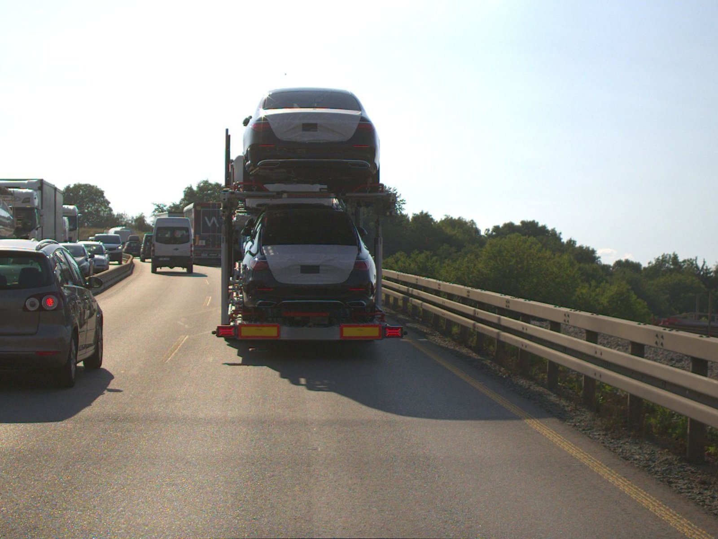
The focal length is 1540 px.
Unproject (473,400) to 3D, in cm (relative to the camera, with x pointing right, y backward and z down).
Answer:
(116, -1564, 132)

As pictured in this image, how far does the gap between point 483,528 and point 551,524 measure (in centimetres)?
40

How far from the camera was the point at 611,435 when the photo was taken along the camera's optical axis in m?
13.1

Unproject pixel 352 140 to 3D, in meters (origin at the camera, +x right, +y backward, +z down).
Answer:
(-0.08, -20.21, -1.68)

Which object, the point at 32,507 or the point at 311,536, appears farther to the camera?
the point at 32,507

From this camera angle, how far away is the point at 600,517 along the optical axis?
8978 mm

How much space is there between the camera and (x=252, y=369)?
19222 mm

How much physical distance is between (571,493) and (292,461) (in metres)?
2.32

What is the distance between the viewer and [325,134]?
2018 centimetres

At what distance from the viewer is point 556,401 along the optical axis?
15961 millimetres

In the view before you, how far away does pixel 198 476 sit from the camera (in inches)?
409

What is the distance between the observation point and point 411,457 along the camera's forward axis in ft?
37.7

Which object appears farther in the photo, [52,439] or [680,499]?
[52,439]

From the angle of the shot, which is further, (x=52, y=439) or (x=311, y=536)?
(x=52, y=439)

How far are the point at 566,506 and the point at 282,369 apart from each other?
10.3m

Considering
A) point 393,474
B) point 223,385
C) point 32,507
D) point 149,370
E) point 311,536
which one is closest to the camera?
point 311,536

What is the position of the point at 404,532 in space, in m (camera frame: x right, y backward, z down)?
(0.25, -8.46, 1.43)

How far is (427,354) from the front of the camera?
22.2 m

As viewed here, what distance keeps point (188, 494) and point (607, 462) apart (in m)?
3.33

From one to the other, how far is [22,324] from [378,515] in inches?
285

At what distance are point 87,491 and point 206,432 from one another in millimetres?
3174

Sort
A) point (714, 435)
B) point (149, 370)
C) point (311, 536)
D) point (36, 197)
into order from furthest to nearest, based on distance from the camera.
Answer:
point (36, 197)
point (149, 370)
point (714, 435)
point (311, 536)

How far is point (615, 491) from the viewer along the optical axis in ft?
32.7
